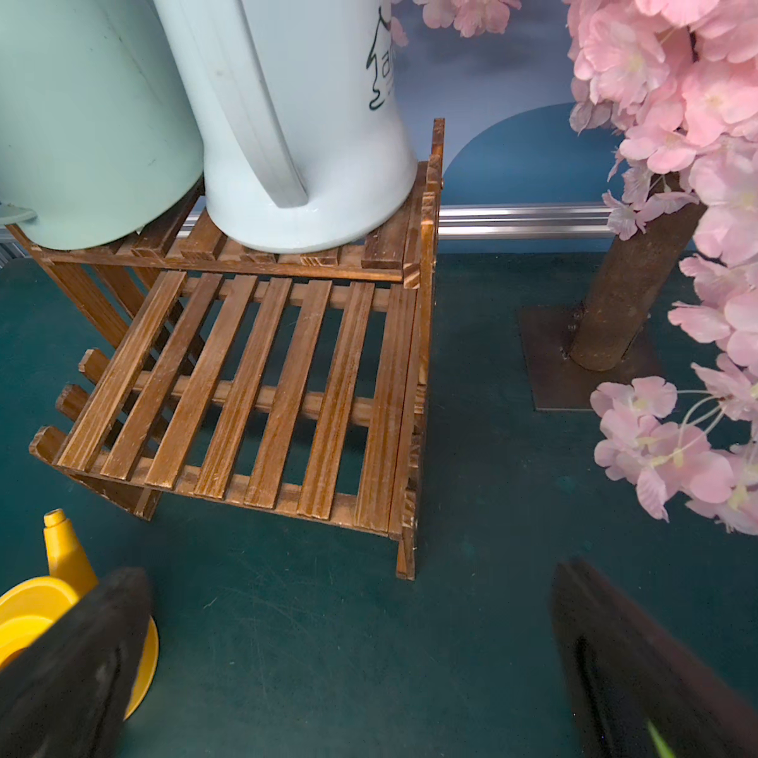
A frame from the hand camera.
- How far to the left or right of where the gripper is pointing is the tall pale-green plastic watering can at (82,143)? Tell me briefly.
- Just about 0.141 m to the left.
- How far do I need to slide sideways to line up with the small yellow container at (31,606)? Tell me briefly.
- Maybe 0.232 m to the left.
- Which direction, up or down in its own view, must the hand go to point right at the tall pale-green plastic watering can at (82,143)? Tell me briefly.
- Up, toward the tall pale-green plastic watering can at (82,143).
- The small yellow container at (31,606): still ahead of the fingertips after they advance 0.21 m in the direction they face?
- no
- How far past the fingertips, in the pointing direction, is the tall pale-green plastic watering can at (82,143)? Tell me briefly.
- About 0.193 m.
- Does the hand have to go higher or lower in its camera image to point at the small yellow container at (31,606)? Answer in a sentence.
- It's down.
